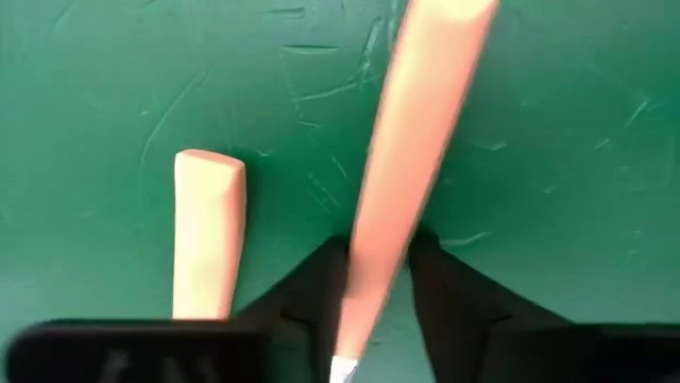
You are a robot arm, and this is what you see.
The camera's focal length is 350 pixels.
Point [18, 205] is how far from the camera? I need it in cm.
11.1 cm
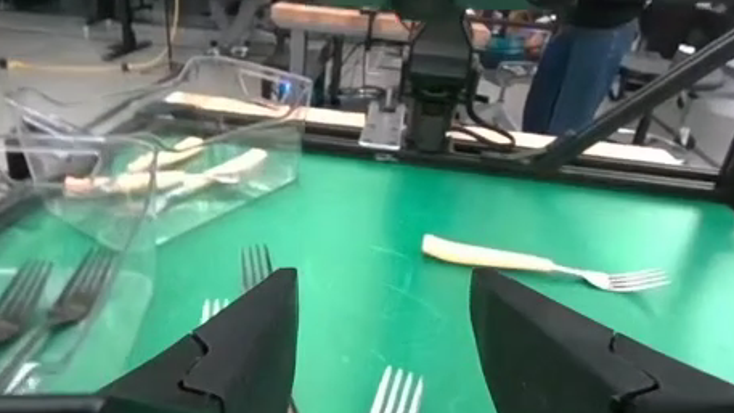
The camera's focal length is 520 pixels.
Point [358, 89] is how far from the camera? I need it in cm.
297.7 cm
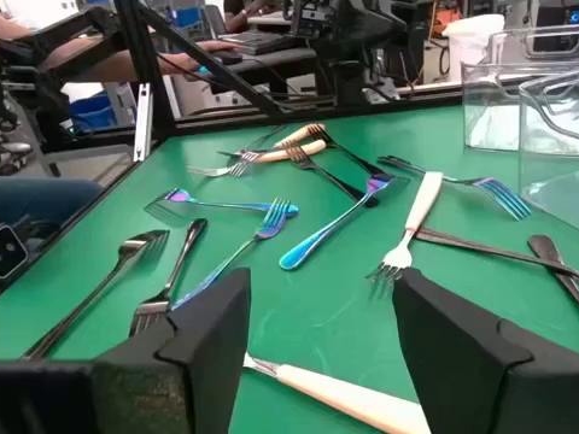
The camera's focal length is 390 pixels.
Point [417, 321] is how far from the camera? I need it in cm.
8.7 cm
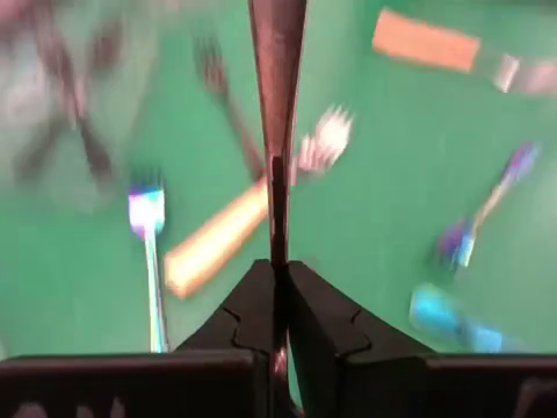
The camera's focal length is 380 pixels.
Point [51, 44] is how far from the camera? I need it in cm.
36.8 cm
